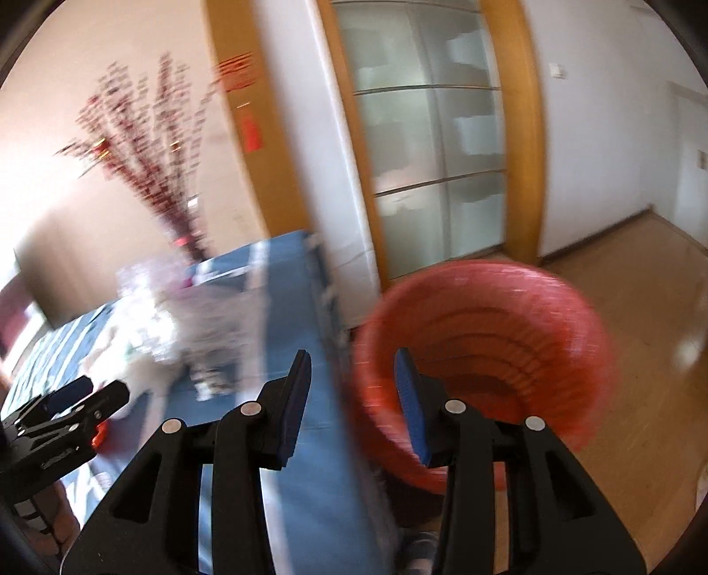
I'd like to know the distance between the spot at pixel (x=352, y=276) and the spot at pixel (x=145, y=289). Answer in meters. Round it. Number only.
0.92

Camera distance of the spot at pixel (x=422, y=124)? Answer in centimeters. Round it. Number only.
112

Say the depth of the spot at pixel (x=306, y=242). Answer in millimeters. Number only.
507

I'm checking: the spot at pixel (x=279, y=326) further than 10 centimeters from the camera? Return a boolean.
True

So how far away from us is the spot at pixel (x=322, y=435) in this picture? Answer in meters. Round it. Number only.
0.19

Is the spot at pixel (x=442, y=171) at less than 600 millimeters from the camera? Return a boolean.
False

